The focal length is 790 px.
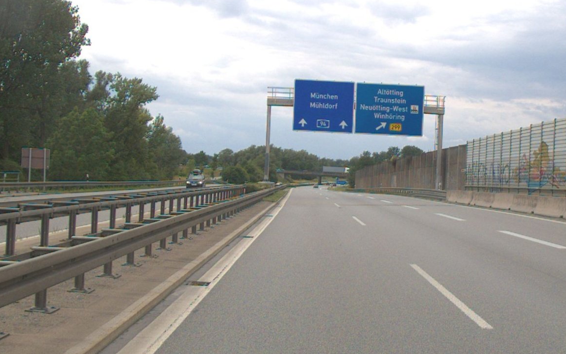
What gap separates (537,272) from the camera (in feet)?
43.3

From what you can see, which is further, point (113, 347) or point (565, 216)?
point (565, 216)

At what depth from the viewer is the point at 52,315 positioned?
7.96m

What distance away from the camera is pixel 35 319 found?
7.77 meters

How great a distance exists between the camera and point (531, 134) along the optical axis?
134 ft

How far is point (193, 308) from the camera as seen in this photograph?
31.3 ft

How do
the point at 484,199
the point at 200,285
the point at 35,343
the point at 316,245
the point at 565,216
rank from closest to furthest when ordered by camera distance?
the point at 35,343 < the point at 200,285 < the point at 316,245 < the point at 565,216 < the point at 484,199

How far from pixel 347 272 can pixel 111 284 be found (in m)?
4.30

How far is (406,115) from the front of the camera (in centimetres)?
6833

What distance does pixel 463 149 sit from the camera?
62.0m

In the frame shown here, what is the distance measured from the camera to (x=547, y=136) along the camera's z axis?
125ft

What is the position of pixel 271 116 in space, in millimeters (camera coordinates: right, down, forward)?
(-1003, -5001, 68625)

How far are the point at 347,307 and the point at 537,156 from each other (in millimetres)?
32556

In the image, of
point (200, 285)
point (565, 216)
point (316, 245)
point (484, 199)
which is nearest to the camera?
point (200, 285)

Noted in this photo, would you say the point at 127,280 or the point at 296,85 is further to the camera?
the point at 296,85

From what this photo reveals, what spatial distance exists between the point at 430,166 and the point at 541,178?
38399 mm

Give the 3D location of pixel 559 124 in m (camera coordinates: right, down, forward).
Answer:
(12.95, -2.33, 36.35)

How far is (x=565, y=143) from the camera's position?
35423mm

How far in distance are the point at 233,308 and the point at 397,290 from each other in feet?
8.81

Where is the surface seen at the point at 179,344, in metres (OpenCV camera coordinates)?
(-0.95, 1.47, 7.36)

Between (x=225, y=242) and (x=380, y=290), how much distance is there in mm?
6977

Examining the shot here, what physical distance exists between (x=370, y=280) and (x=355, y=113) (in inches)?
2243

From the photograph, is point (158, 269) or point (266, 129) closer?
point (158, 269)
